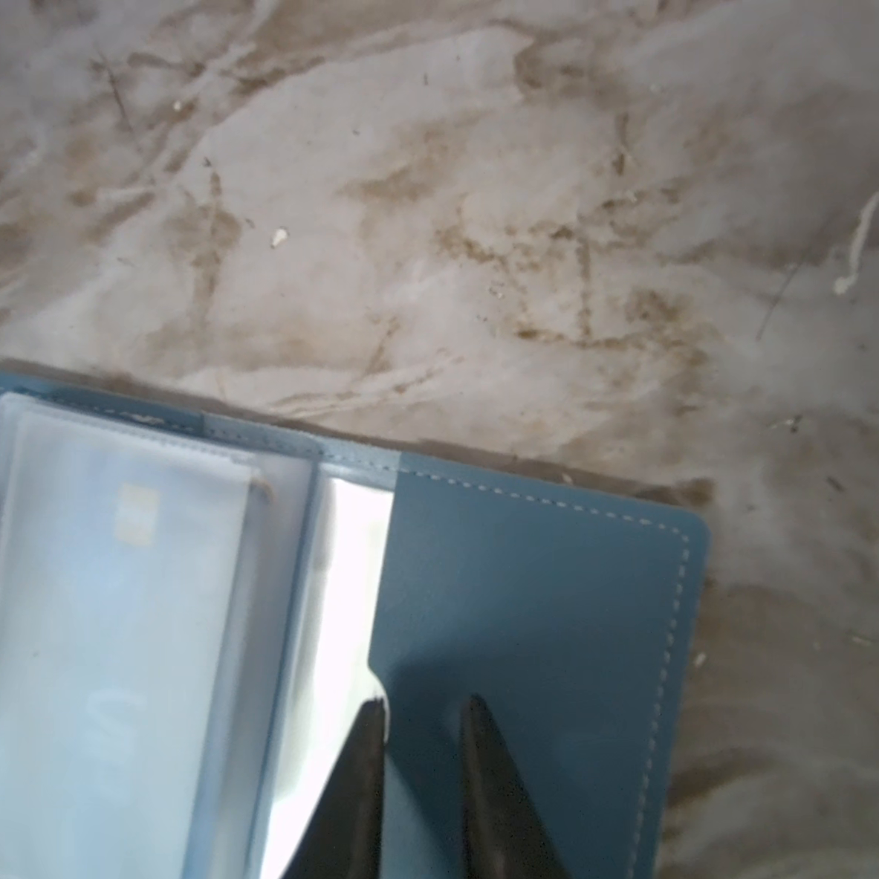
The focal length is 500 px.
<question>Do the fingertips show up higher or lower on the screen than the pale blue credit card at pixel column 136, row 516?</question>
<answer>Lower.</answer>
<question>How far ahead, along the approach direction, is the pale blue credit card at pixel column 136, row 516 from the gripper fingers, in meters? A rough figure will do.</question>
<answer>0.02m.</answer>
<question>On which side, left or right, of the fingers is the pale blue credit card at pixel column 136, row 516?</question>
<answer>Left.</answer>
